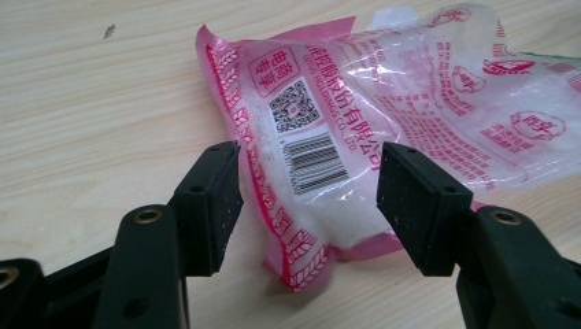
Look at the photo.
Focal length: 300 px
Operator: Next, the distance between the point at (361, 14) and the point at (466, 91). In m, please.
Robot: 0.115
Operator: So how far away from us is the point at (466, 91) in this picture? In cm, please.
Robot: 15.8
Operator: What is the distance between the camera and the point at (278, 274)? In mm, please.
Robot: 125
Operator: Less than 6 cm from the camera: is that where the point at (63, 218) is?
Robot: Nope.
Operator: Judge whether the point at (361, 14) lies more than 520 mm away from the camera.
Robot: Nope.
